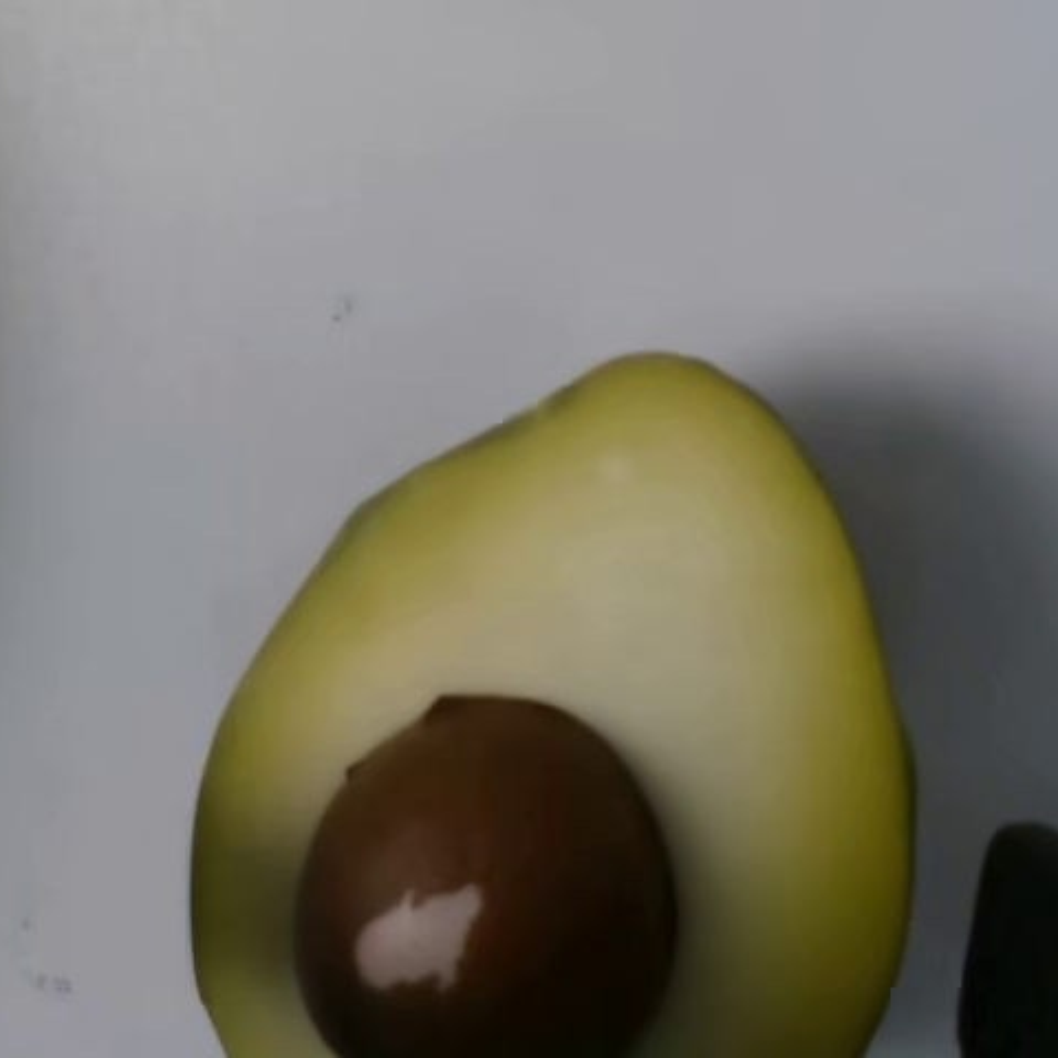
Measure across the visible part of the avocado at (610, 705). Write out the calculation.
Real size ~ 5.6 cm
Endpoints: (230, 705), (893, 705)
Size in pixels = 893 - 230 = 663 px
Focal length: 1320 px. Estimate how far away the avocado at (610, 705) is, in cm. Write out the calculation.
Depth = focal length * real size / size in pixels = 1320 * 5.6 / 663 = 11.1 cm
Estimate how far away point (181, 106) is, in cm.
13.3
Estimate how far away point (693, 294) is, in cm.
13.0
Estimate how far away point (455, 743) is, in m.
0.105
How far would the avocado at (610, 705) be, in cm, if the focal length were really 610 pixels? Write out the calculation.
Depth = focal length * real size / size in pixels = 610 * 5.6 / 663 = 5.2 cm
